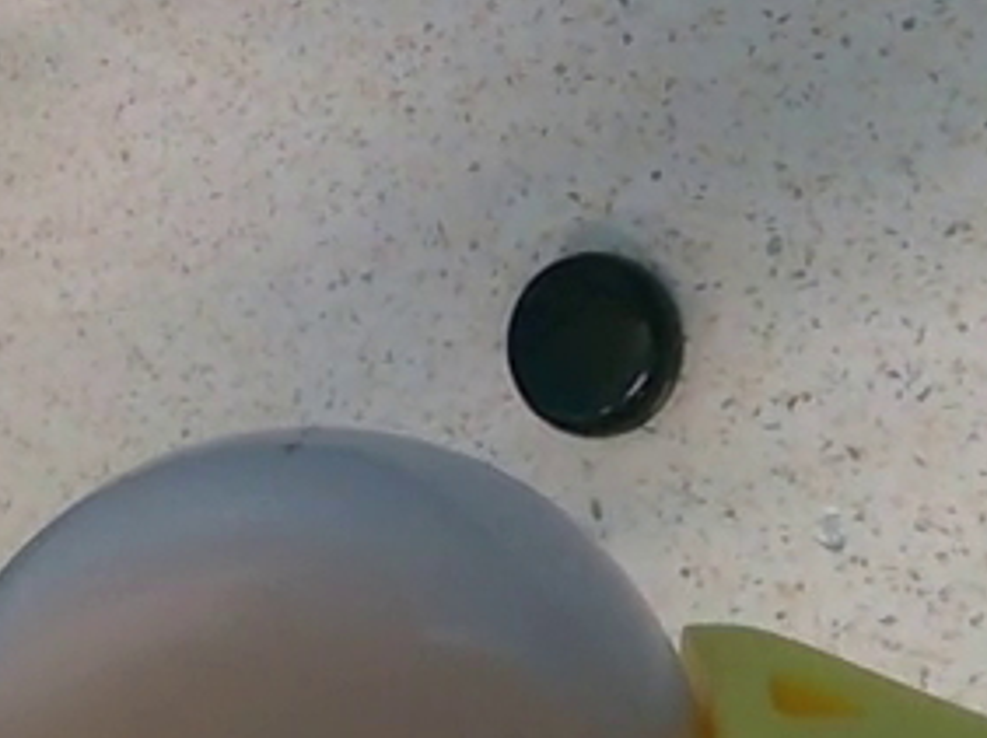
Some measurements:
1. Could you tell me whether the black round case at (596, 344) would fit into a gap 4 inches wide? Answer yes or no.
Yes.
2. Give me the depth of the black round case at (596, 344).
14.1 inches.
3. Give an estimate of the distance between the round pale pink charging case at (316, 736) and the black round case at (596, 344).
11.7 inches.
